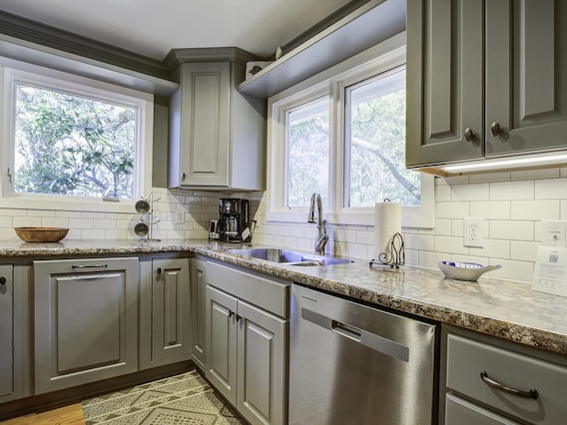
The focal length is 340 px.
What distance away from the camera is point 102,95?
2793 millimetres

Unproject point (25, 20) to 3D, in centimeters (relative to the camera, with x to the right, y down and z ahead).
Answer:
(-175, -131, 236)

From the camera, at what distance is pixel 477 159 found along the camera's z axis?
3.73 feet

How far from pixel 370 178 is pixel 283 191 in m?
0.91

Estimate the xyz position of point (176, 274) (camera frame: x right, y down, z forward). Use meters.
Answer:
(-0.76, 0.45, 2.44)

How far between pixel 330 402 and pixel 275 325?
1.34 feet

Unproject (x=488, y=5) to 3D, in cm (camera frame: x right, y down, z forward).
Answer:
(68, -69, 110)

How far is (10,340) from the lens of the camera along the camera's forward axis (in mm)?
1949

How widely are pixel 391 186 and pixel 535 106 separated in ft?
3.10

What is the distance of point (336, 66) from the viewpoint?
85.7 inches

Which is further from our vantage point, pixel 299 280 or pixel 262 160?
pixel 262 160

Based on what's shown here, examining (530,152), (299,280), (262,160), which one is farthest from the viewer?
(262,160)

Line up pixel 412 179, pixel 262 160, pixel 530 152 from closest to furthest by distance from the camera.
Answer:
pixel 530 152 → pixel 412 179 → pixel 262 160

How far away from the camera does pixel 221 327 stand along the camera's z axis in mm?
2025

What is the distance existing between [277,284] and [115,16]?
2.10 m

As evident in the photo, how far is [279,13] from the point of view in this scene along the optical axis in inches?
85.3

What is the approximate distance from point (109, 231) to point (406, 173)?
2.33 metres

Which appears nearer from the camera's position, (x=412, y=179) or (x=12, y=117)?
(x=412, y=179)

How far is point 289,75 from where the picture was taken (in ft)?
7.89

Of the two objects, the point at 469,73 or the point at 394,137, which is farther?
the point at 394,137

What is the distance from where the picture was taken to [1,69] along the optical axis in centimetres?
238

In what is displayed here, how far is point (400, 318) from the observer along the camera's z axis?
0.99 metres

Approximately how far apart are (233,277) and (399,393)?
3.68 ft
